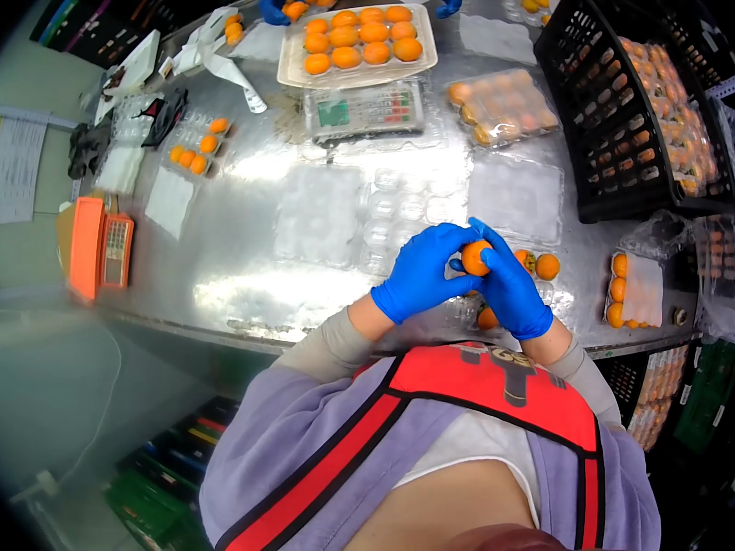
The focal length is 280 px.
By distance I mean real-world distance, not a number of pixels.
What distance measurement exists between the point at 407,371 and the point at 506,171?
0.44 m

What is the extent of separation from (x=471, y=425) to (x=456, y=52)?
0.69 metres

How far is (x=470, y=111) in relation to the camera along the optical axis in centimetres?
44.7

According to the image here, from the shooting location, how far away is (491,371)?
0.814 ft

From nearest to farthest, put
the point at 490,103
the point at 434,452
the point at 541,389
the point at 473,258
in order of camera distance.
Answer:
1. the point at 434,452
2. the point at 541,389
3. the point at 473,258
4. the point at 490,103

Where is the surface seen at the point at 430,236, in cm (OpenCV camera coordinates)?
(7.9, -4.9, 34.7)

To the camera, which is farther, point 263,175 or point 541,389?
point 263,175

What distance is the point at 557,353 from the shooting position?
288mm

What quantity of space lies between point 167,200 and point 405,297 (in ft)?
2.19

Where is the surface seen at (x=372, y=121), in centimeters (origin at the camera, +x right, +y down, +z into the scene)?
(0.9, -29.2, 47.9)

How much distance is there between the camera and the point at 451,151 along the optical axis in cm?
49.8

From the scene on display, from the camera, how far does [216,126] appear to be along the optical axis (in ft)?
1.78

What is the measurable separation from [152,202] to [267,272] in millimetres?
446

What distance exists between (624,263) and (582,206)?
0.525 feet

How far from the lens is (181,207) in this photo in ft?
1.90

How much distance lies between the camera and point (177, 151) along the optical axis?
56.7 cm

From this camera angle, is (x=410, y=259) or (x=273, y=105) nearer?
(x=410, y=259)

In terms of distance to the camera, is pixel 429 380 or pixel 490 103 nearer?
pixel 429 380

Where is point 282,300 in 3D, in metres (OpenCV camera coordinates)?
(-0.177, 0.053, 0.570)

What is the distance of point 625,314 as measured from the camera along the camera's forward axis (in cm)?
40.4

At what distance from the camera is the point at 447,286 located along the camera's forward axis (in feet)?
1.11

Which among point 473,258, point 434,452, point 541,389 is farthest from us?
point 473,258

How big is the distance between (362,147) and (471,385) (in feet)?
1.55
